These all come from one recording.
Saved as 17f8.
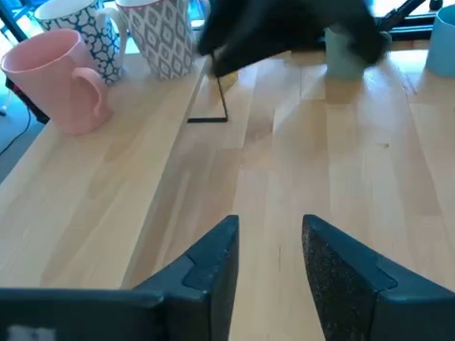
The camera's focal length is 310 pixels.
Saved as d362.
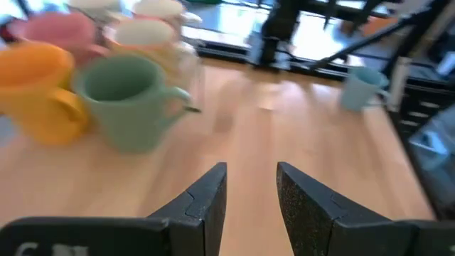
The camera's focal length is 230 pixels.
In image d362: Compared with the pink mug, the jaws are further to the right in the image.
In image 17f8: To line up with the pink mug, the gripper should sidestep left.
